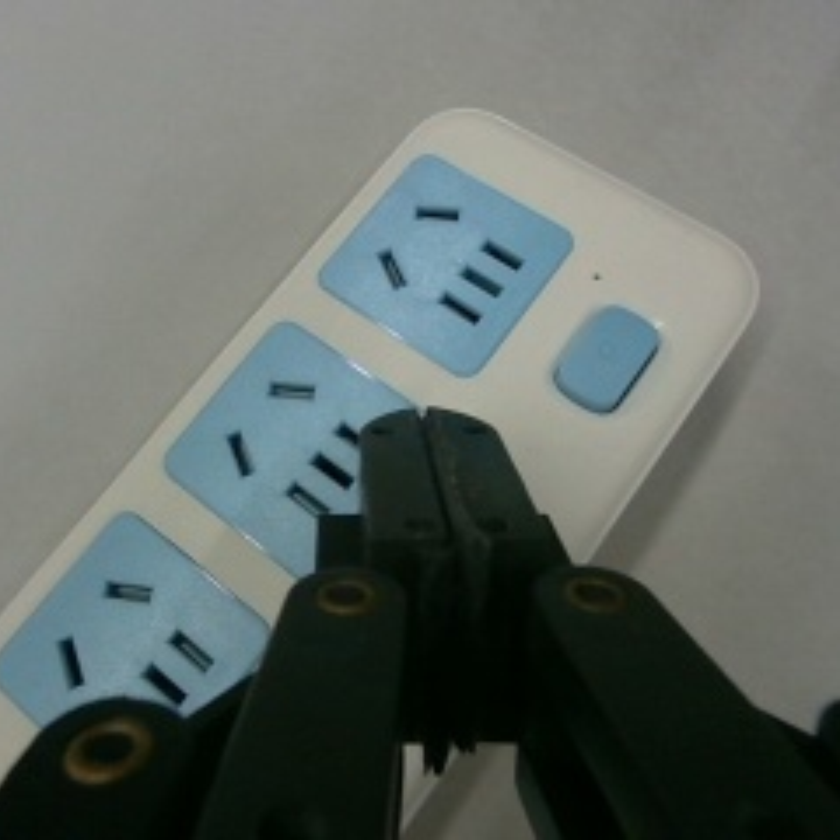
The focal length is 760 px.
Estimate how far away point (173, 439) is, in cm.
13.0
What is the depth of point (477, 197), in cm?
13.9
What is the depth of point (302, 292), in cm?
13.6
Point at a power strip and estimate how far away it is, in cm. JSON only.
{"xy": [505, 292], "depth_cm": 13.2}
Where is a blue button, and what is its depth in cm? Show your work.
Pixel: (614, 341)
Endpoints: (574, 336), (635, 377)
Size in the image = √((635 - 574)² + (377 - 336)²) = 73 px
Physical size ≈ 1.2 cm
Distance from the camera = focal length × physical size / size in the image = 760 × 1.2 / 73 = 12.5 cm
